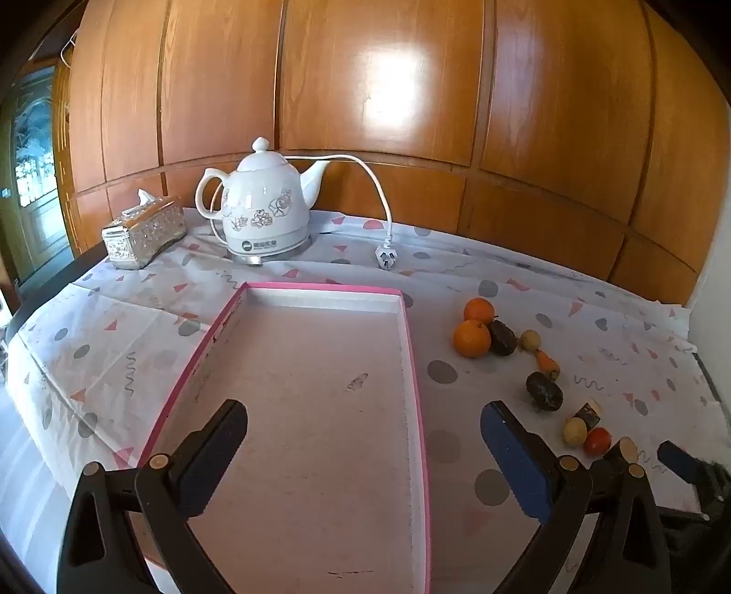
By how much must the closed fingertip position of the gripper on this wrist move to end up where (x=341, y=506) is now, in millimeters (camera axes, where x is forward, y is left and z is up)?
(22, 14, -88)

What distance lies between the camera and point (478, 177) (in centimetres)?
43.4

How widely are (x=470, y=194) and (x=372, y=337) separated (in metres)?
0.354

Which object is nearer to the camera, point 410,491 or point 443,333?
point 410,491

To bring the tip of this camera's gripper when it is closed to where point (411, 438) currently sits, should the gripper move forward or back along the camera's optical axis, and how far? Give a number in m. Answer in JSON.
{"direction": "forward", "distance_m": 0.059}

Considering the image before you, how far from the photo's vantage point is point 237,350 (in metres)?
0.258

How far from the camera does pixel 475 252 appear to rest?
48.6 cm

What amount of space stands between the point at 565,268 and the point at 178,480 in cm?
62.8

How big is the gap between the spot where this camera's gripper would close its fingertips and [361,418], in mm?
91

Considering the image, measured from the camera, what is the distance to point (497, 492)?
16.1cm

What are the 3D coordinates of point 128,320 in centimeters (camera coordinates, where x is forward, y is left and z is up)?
(28.6, 32.3, -0.3)

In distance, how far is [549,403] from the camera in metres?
0.208

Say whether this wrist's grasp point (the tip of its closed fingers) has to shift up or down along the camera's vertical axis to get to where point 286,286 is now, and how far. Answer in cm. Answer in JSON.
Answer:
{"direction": "up", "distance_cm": 7.1}

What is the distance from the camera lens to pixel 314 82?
378 mm

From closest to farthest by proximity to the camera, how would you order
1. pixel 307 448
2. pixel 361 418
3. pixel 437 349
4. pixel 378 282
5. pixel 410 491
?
pixel 410 491 → pixel 307 448 → pixel 361 418 → pixel 437 349 → pixel 378 282

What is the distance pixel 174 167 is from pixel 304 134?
385 mm

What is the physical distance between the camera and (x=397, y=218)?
1.681 ft

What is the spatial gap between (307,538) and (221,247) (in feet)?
1.564

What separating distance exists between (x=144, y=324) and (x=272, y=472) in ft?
0.879

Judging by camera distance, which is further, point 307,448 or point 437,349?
point 437,349

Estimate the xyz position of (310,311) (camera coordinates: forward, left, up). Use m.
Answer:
(0.316, 0.059, 0.008)

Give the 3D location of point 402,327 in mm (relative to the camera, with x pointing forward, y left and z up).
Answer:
(273, -39, -9)

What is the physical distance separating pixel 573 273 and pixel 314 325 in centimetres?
51.6

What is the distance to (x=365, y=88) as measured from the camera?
1.228ft

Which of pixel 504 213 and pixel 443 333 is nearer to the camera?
pixel 443 333

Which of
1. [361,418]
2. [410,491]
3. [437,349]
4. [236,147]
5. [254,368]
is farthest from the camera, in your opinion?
[236,147]

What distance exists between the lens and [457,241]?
0.481 meters
